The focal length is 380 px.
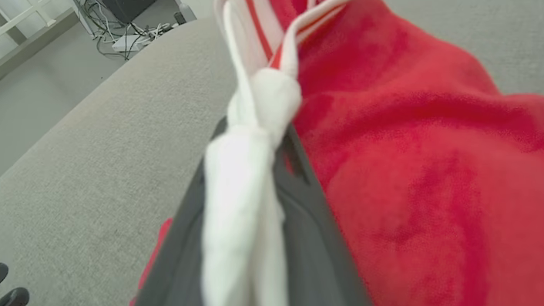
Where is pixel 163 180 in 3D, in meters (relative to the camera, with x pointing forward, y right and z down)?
(0.287, -0.082, 0.021)

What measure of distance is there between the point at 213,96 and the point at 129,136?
0.296 feet

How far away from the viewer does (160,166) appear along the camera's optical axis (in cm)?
30.3

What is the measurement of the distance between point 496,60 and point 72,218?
1.087 feet

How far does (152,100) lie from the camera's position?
1.322ft

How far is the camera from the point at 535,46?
9.54 inches

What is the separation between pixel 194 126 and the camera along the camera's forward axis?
12.79 inches

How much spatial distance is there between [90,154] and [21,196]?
82mm

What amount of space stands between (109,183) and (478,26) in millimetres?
323

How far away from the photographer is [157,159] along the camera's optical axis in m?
0.31

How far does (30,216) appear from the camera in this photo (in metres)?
0.34

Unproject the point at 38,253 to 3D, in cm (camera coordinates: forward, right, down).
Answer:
(29.1, -18.0, 7.8)

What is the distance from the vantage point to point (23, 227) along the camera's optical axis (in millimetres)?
329

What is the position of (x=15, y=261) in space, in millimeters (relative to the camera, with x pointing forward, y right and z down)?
(300, -204, 86)

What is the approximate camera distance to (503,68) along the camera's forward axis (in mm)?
233

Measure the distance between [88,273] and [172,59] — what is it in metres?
0.30

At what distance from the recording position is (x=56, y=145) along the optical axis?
42.3cm
